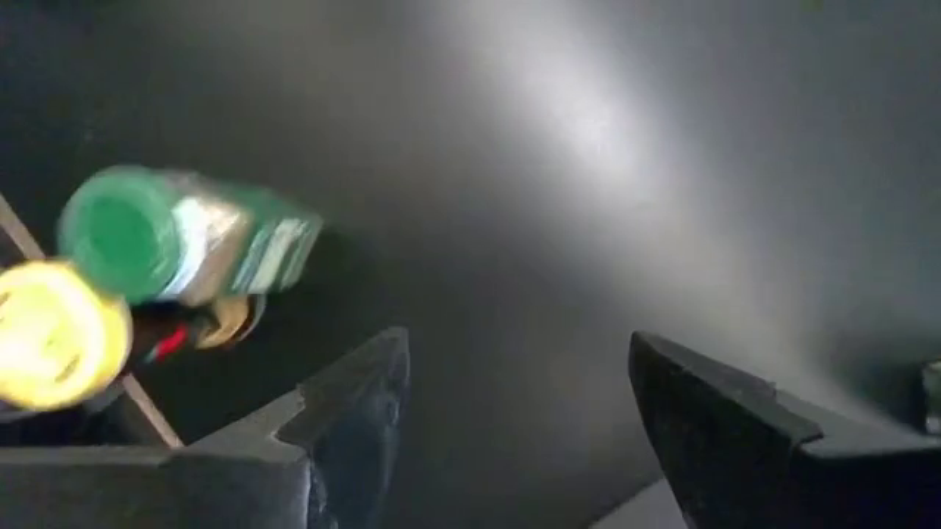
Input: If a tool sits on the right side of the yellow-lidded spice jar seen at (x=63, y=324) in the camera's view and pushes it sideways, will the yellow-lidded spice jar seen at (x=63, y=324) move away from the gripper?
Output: Yes.
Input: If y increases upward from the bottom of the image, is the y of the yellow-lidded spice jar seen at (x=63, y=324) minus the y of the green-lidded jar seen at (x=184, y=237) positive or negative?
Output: Negative.
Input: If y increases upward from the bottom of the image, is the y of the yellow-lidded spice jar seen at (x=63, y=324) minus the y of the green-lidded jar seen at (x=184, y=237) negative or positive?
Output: Negative.
